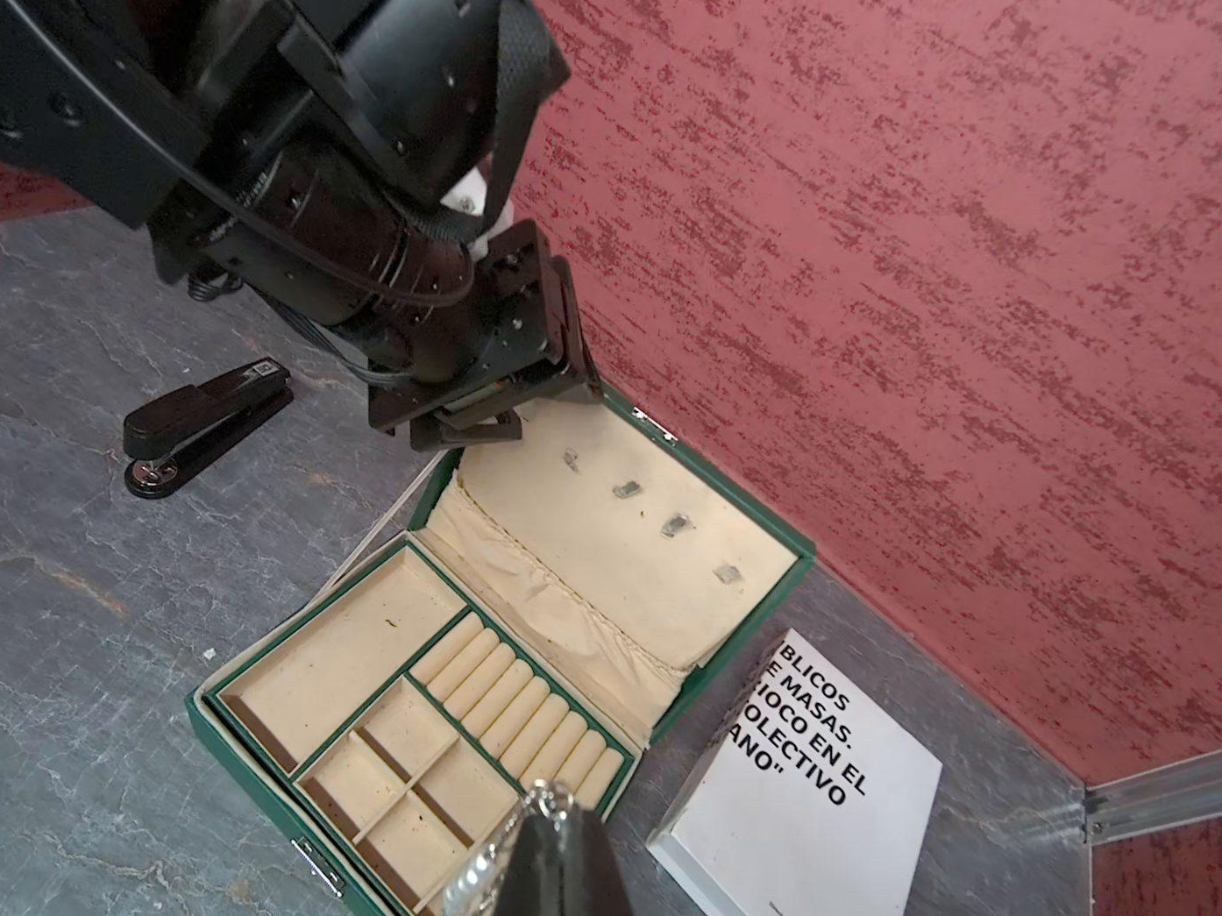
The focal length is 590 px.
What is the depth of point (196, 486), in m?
0.466
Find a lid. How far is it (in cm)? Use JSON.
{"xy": [620, 563], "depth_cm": 40.1}
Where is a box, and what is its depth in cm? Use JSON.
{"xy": [503, 655], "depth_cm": 41.0}
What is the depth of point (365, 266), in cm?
20.2
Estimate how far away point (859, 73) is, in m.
0.466
